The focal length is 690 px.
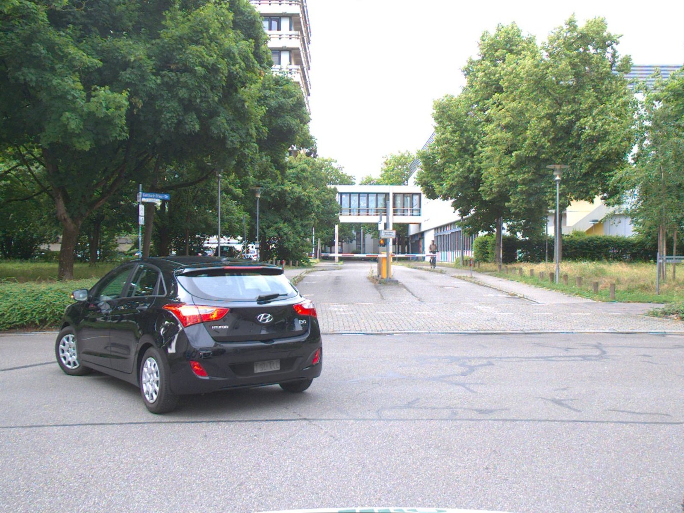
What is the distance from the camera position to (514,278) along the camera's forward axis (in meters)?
30.0

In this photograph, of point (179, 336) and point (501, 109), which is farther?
point (501, 109)

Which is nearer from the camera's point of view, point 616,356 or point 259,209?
point 616,356

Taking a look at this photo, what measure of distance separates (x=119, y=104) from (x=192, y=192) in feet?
70.8

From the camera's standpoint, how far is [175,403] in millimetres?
6395

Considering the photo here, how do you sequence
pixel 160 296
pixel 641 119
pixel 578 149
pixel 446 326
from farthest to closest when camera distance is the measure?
pixel 578 149, pixel 641 119, pixel 446 326, pixel 160 296

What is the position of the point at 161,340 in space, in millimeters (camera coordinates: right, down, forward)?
(-1676, 742, 6450)

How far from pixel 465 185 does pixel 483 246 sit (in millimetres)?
12572

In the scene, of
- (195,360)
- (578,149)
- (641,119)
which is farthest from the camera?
(578,149)

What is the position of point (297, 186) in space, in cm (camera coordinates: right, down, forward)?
(-319, -475, 4943)

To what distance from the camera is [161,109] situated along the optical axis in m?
19.2

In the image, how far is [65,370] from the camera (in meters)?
9.18

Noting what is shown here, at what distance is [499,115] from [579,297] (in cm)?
1537

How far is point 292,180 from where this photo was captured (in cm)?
4876

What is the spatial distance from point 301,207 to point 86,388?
42685 millimetres

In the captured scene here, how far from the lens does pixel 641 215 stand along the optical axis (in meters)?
23.4

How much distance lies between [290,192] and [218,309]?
134 feet

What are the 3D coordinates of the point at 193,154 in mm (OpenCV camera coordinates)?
(-5516, -3606, 25779)

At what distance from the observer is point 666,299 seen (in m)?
20.1

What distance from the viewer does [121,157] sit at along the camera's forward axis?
24.9 metres

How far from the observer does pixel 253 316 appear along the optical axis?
6381mm

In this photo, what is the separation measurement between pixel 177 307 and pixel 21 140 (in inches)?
668

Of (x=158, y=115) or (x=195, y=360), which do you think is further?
(x=158, y=115)
